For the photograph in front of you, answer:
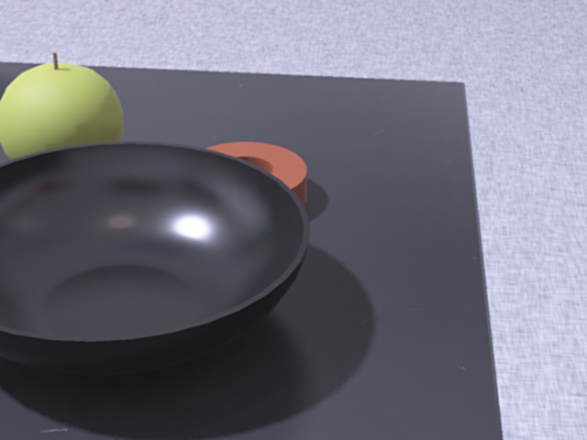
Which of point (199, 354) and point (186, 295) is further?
point (186, 295)

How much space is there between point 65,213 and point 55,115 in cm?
6.1

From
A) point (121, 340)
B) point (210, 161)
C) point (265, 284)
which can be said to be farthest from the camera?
point (210, 161)

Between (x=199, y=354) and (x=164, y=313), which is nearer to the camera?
(x=199, y=354)

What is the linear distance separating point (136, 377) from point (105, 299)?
0.06 metres

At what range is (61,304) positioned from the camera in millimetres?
573

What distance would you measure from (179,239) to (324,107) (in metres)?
0.21

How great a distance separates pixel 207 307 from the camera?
57.2cm

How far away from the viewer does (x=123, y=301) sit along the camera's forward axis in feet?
1.89

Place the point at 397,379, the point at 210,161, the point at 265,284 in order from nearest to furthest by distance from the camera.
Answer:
the point at 397,379 → the point at 265,284 → the point at 210,161

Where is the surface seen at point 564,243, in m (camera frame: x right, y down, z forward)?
(0.519, 0.045, 2.280)

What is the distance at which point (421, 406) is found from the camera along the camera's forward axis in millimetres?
516

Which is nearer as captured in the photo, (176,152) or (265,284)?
(265,284)

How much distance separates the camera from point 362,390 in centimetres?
52.5

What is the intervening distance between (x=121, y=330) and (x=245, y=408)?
79 mm

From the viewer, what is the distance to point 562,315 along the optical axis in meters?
2.06

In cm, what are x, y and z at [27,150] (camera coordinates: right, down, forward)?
(-14.7, -3.8, 65.7)

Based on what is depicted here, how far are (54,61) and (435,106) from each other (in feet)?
0.85

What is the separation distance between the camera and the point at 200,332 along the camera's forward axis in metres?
0.49

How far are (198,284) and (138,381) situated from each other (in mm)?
76

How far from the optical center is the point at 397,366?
54.1 cm

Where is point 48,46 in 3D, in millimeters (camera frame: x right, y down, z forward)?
(-645, -457, 3134)

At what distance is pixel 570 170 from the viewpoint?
8.354 ft
